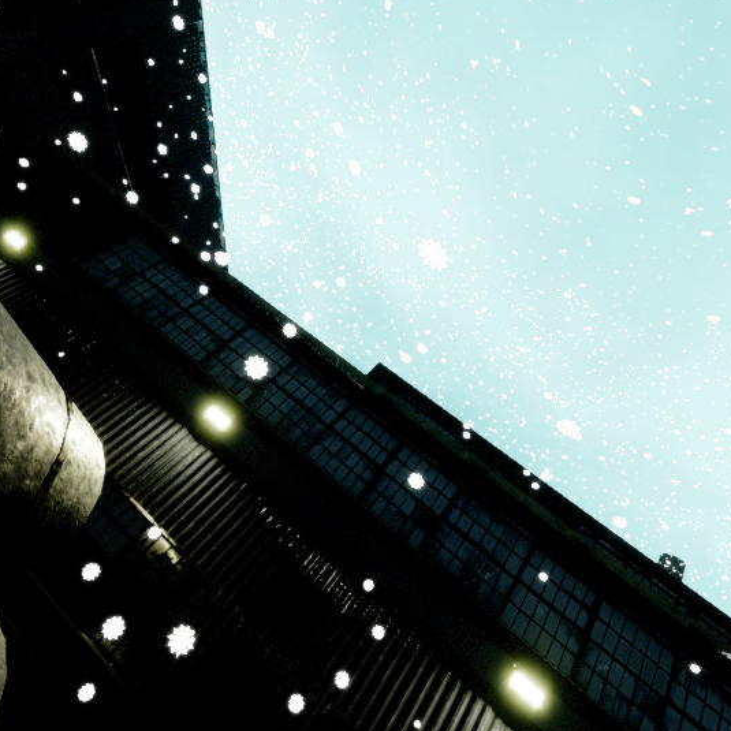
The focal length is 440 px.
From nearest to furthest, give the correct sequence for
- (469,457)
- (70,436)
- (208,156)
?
(70,436) < (469,457) < (208,156)

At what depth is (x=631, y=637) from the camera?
691cm

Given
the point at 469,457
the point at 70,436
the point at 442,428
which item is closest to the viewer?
the point at 70,436

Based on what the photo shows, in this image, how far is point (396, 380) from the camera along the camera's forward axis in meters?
12.3

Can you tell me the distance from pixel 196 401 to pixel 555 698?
6.97 m

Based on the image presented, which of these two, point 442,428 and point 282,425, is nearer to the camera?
point 282,425

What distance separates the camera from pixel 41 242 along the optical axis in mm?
8930

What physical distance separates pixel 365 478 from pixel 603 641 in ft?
14.0

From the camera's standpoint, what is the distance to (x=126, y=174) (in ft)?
52.6

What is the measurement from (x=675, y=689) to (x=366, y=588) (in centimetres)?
529

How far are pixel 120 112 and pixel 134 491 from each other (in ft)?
47.0

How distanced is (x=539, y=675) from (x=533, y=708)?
0.41m

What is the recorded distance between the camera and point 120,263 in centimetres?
920

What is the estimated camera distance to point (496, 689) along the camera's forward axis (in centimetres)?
604

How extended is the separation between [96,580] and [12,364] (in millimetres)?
4212

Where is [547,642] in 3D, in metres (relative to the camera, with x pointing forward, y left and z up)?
(6.63, -2.66, -4.11)

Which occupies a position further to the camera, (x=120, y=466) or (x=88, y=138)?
(x=88, y=138)

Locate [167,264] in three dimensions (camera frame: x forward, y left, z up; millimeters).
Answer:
(9420, 4398, 2221)

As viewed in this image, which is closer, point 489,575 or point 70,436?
point 70,436

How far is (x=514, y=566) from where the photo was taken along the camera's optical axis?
7170mm

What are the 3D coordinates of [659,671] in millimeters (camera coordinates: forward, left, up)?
(6714, -4315, -4532)

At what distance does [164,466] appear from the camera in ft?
22.4

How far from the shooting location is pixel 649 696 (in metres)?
6.50
